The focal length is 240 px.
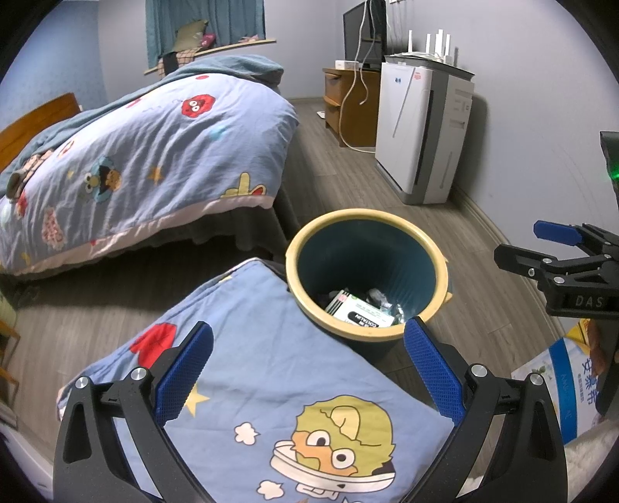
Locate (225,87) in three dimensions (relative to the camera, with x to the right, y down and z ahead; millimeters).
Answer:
(-193, -385, 421)

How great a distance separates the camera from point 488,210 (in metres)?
0.731

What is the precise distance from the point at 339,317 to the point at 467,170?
846 millimetres

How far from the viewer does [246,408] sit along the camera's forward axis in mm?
241

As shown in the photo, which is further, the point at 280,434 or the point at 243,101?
the point at 243,101

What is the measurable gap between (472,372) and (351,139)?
57.63 inches

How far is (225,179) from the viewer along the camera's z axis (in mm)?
367

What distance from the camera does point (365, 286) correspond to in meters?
0.551

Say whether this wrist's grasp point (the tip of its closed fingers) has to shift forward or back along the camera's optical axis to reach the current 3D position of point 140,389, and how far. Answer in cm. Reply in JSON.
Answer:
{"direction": "back", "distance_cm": 7.4}

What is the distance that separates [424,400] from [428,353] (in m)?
0.485

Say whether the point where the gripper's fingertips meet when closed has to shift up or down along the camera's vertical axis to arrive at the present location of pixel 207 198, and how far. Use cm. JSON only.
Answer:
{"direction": "up", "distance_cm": 13.6}

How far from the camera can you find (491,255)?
70.3 cm

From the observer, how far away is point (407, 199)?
895 mm

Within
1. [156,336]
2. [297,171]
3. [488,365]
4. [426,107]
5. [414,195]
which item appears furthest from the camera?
[297,171]

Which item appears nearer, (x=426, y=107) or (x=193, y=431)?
(x=193, y=431)

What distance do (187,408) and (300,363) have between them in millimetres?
167

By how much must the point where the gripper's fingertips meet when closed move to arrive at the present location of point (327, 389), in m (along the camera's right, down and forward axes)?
(0.022, 0.127, 0.123)

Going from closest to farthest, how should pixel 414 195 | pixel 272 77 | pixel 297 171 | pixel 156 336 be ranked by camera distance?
pixel 156 336, pixel 272 77, pixel 414 195, pixel 297 171

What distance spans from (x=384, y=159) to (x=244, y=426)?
3.659 ft

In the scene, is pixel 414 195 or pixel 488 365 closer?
pixel 488 365

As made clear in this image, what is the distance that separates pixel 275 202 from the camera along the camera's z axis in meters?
0.557

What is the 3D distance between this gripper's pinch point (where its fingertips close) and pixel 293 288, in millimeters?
198

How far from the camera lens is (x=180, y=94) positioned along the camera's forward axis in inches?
15.61

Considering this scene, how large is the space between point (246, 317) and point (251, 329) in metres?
0.020

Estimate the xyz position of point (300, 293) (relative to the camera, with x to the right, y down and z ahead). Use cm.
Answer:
(-1.2, 5.2, 32.1)

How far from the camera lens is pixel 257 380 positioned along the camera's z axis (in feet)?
0.868

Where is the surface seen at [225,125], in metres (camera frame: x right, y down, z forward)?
(-0.149, -0.230, 0.358)
